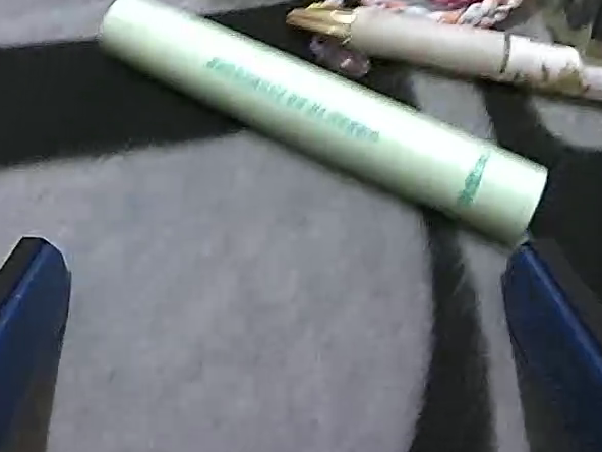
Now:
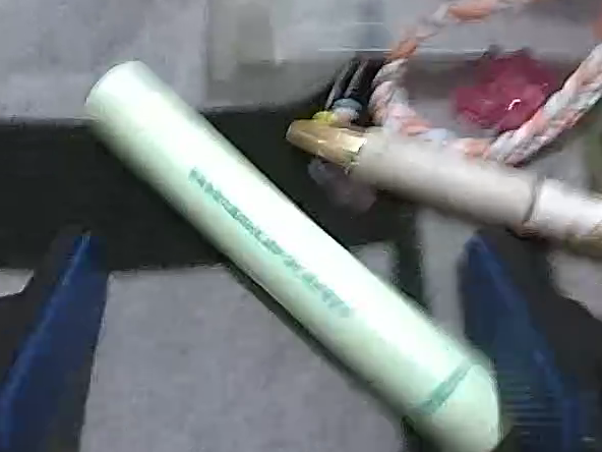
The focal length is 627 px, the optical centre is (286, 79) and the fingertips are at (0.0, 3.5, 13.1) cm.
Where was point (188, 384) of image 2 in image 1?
[223, 233]
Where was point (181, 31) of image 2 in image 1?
out of view
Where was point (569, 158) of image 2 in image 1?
[533, 26]
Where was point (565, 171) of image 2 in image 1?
[531, 34]
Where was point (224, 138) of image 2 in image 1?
[233, 31]
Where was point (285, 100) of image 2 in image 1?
[280, 0]
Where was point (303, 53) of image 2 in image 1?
out of view
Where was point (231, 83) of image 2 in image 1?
out of view
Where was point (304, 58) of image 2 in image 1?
out of view
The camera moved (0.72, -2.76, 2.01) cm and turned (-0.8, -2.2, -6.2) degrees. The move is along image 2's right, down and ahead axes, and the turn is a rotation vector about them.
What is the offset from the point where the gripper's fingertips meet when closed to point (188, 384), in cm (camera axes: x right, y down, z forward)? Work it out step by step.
Match in image 1: (223, 233)
Lens distortion: too large to triangulate
Estimated depth ≈ 10.5 cm
Right of the camera ≈ -1.8 cm
Down from the camera ≈ 5.6 cm
From the fingertips = (right, down, depth) − fingertips = (-1.8, 5.6, 10.5) − (0.0, 3.5, 13.1) = (-1.8, 2.1, -2.6) cm
Between the fingers? maybe
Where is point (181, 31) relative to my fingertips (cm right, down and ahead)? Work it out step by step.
Match in image 1: out of view, so can't triangulate
Estimated depth ≈ 15.6 cm
Right of the camera = (x − centre x) × depth / focal length = (181 − 286) × 15.6 / 627 = -2.6 cm
Down from the camera = (y − centre y) × depth / focal length = (31 − 79) × 15.6 / 627 = -1.2 cm
From the fingertips = (right, down, depth) − fingertips = (-2.6, -1.2, 15.6) − (0.0, 3.5, 13.1) = (-2.6, -4.7, 2.5) cm
Between the fingers? no
